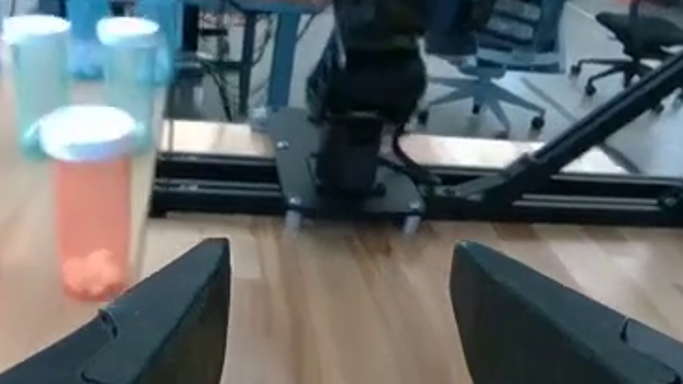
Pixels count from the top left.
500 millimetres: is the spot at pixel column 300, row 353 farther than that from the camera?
No.
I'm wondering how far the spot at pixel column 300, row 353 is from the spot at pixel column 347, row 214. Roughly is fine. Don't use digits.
One hundred fifty-eight millimetres.
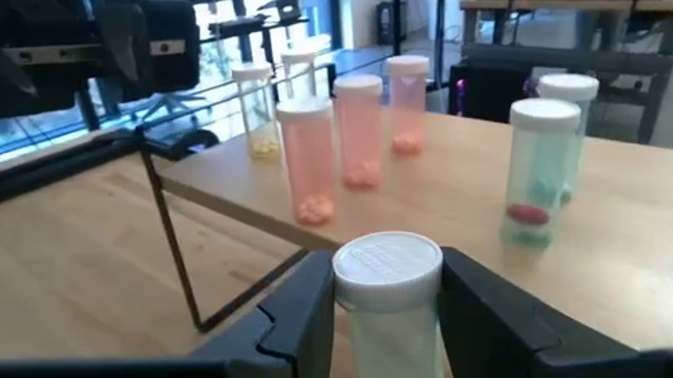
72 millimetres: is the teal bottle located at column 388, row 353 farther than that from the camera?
Yes.
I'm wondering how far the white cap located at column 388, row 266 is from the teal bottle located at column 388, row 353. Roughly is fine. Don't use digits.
Twenty millimetres.
